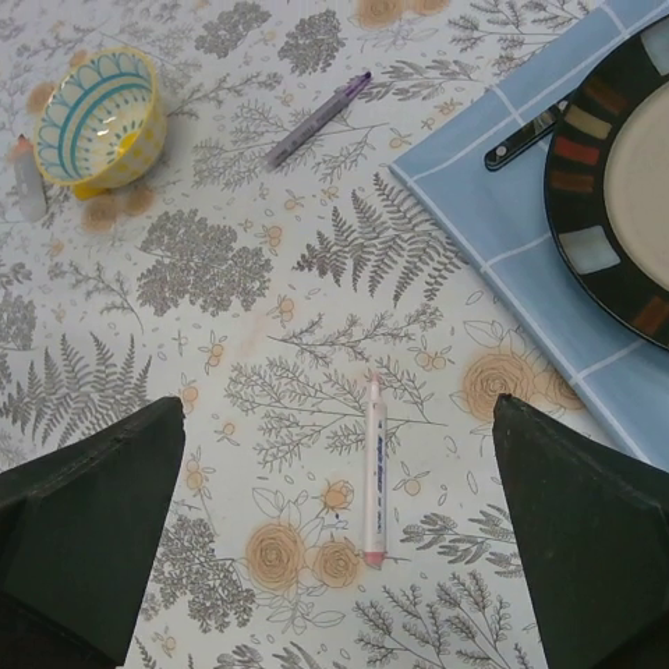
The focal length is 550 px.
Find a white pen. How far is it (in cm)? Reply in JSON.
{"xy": [375, 431], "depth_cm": 32.7}
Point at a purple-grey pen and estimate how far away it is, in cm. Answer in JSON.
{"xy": [347, 94], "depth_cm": 40.7}
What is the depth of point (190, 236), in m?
0.431
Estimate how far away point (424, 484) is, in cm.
31.8
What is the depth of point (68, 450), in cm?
10.3
